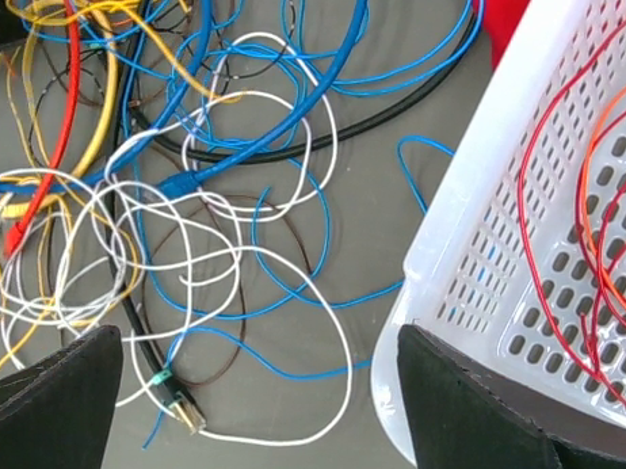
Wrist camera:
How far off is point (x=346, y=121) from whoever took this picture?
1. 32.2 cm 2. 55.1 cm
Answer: 1
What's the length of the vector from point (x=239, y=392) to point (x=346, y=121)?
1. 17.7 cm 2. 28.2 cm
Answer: 1
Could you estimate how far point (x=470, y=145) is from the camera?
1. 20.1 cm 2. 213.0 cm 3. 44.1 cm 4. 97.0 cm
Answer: 1
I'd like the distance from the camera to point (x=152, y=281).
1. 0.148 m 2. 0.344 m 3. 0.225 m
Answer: 2
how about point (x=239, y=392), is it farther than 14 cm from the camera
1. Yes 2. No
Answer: 1
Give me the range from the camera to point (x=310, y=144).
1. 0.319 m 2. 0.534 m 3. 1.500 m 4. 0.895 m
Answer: 1
